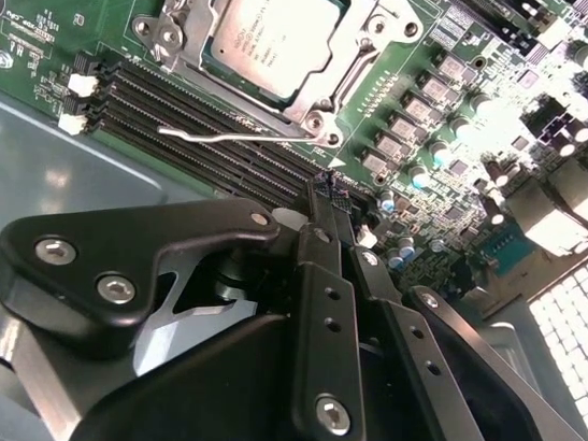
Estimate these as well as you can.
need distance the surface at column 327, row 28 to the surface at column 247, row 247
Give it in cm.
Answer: Roughly 10.3 cm.
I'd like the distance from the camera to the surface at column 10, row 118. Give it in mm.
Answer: Maybe 193 mm.
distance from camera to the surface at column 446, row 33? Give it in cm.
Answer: I'd say 17.0 cm.
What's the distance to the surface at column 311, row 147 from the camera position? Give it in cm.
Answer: I'd estimate 20.4 cm.
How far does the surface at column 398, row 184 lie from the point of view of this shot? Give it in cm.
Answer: Estimated at 21.2 cm.
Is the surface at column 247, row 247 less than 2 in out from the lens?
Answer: no
